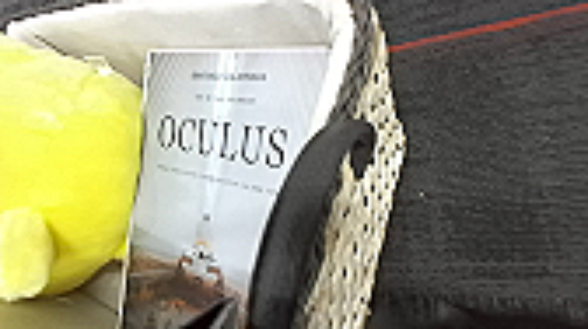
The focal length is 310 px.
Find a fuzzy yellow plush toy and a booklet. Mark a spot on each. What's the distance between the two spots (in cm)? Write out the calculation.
Fuzzy yellow plush toy: at (71, 124), depth ~ 22.4 cm
Booklet: at (232, 96), depth ~ 22.3 cm
Difference in the image plane ~ 12.1 cm
Depth difference = 22.4 - 22.3 = 0.1 cm
Distance = sqrt(difference in the image plane**2 + depth difference**2) = sqrt(12.1**2 + 0.1**2) = 12.1 cm
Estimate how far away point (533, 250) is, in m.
0.239
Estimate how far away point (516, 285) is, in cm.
23.7
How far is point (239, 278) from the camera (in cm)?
21.6
